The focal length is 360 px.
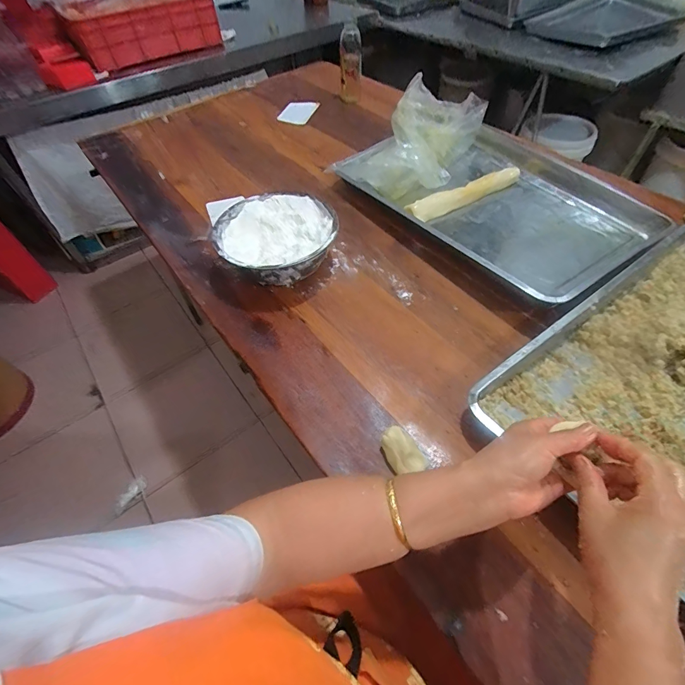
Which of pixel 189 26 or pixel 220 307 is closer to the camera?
pixel 220 307

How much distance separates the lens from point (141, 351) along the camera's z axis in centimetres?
148.2

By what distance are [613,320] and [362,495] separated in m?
0.502

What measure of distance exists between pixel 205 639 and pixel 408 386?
0.378 meters

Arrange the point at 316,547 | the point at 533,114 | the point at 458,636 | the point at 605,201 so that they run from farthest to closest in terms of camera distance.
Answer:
the point at 533,114, the point at 605,201, the point at 458,636, the point at 316,547

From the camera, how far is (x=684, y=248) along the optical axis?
0.657 m

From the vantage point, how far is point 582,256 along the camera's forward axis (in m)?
0.690

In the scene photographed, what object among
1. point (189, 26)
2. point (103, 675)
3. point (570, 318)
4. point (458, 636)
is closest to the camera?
point (103, 675)

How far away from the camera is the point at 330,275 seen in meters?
0.703

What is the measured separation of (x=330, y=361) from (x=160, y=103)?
5.000 ft

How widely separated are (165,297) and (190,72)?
0.909 metres

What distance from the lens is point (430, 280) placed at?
26.12 inches

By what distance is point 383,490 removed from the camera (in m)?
0.337

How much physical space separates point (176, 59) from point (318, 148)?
33.30 inches

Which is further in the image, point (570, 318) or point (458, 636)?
point (570, 318)

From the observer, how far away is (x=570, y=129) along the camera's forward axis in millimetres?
1557

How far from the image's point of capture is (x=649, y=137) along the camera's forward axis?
1.453m

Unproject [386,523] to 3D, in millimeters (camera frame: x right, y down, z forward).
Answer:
(39, 161, 322)

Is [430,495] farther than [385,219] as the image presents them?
No

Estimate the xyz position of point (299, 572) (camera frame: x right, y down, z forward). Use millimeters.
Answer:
(-37, 198, 313)

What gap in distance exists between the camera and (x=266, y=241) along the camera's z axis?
0.712 meters

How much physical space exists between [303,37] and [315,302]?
1.611 m

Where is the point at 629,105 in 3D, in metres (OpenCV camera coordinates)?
(1.270, -1.051, 1.609)
